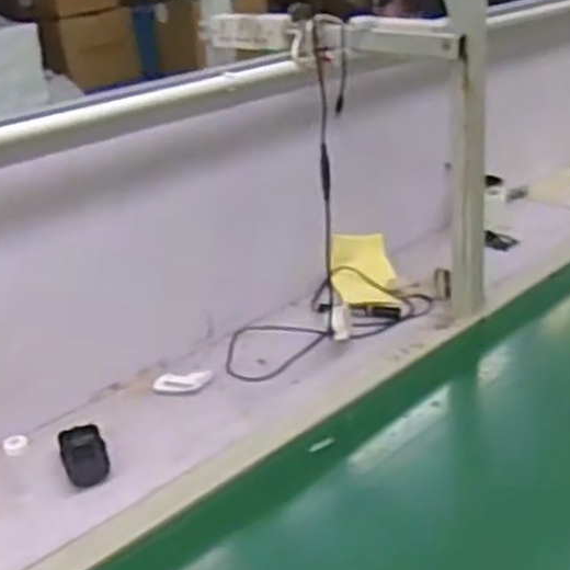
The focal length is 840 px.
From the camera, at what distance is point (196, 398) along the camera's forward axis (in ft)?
3.702

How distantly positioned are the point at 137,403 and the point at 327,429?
26.5 cm

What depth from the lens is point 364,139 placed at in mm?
1465

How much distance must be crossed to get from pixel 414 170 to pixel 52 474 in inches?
32.09

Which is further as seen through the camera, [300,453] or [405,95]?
[405,95]

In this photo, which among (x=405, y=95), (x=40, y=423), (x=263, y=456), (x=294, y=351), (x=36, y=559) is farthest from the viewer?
(x=405, y=95)

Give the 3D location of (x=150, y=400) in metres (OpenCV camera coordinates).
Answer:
(-0.180, 0.155, 1.132)

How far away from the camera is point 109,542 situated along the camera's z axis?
89.0cm

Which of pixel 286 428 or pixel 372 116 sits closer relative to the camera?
pixel 286 428

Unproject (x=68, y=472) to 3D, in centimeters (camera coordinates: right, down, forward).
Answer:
(-25.3, 22.0, 98.9)

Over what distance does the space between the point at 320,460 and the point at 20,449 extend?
0.371 meters

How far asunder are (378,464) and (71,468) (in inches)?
14.58

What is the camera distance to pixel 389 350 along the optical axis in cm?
120.1

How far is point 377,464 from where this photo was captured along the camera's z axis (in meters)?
1.044

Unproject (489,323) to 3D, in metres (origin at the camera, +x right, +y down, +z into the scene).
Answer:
(0.314, 0.060, 1.285)

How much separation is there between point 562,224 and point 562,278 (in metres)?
0.332

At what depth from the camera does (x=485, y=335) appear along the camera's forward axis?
1.266m

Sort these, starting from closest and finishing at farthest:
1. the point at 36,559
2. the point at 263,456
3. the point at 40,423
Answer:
the point at 36,559
the point at 263,456
the point at 40,423

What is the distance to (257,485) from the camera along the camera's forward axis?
3.145 feet

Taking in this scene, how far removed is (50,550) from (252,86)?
2.207 feet

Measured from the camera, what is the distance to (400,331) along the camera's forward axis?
1.252m

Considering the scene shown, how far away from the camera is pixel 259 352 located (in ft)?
4.052

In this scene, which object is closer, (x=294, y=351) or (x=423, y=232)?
(x=294, y=351)
